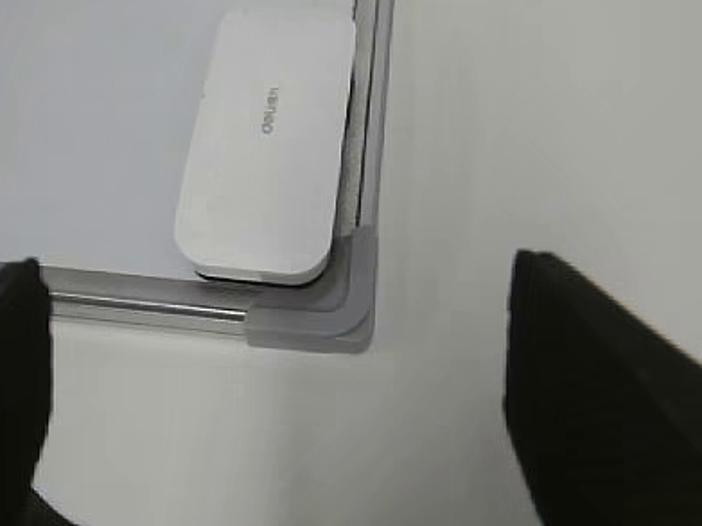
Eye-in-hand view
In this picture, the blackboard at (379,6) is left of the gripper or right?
Right
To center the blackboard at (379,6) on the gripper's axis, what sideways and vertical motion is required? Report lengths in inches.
Right 2.3 in, down 2.0 in
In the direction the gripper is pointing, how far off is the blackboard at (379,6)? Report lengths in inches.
Approx. 12.8 in
